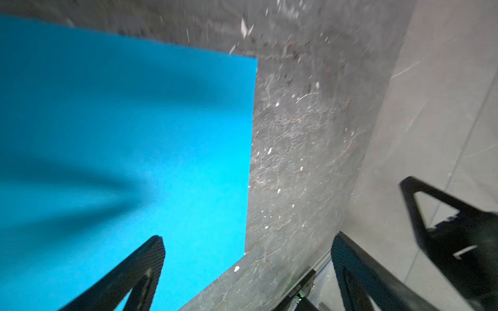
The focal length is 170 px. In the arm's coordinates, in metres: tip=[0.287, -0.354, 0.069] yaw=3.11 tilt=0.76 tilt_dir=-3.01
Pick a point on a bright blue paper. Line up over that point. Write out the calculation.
Bright blue paper: pixel (126, 115)
Spot straight below the gripper: (194, 198)
Gap right in the image ≈ -0.032 m
Gap up in the image ≈ 0.063 m
Image right, in the arm's axes = (cos(yaw), sin(yaw)) = (cos(3.11), sin(3.11)) = (-1.000, 0.032)
Image up, in the arm's axes = (-sin(yaw), cos(yaw)) = (-0.032, -1.000)
Move = gap right × image right + gap up × image up = -0.032 × (-1.000, 0.032) + 0.063 × (-0.032, -1.000) = (0.030, -0.064) m
Target = tip + move = (0.287, -0.354) + (0.030, -0.064) = (0.317, -0.418) m
Distance to move = √(0.030² + (-0.064)²) = 0.071 m
Lined up before the move (within 0.02 m)? 0.071 ≥ 0.02, so no
